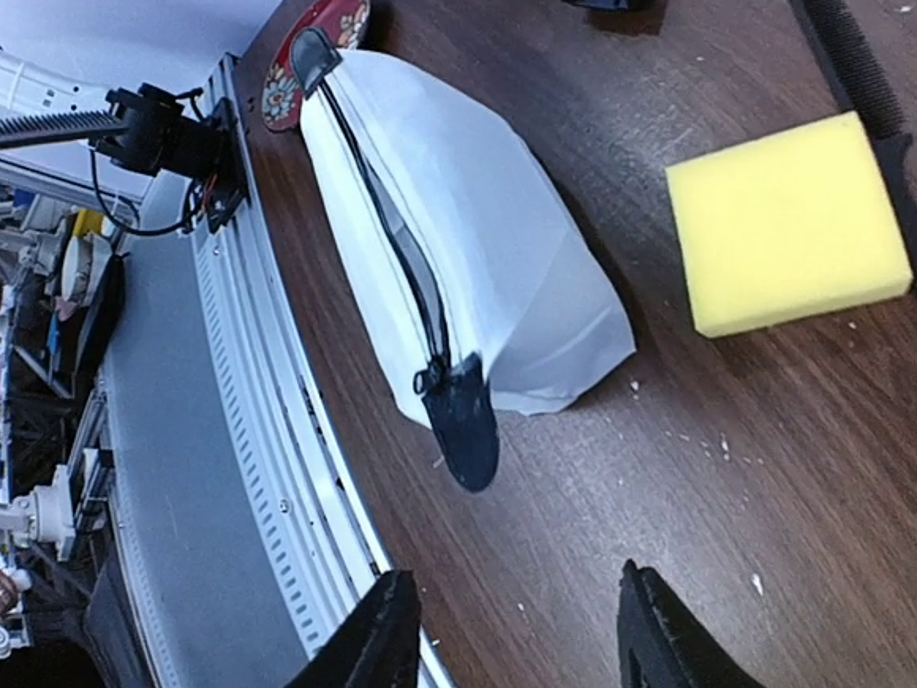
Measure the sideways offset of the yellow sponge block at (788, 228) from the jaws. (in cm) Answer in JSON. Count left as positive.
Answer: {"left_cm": -10}
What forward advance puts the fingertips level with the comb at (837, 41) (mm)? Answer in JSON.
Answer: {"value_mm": 172}
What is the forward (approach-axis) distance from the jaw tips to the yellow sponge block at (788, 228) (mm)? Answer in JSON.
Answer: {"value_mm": 114}
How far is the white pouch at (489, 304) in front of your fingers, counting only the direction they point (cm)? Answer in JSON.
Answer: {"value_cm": 9}
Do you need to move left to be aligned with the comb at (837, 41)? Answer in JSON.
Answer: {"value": false}
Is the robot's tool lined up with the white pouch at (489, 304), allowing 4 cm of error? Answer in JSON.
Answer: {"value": true}
